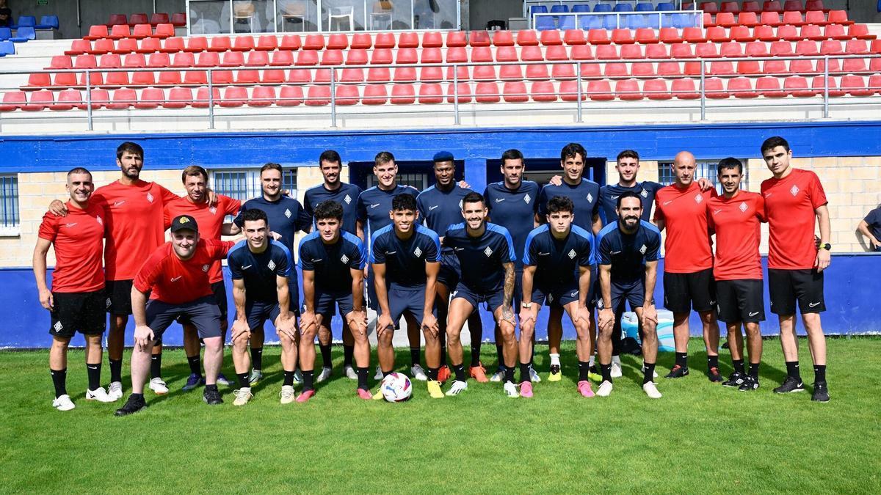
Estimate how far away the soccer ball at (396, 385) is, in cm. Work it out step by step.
Edges: (379, 388), (412, 388)
Actual size ≈ 29.1 cm
Size in the image = 412 - 379 = 33 px
Focal length ≈ 780 px
Distance from the camera = focal length * actual size / size in the image = 780 * 29.1 / 33 = 687.8 cm
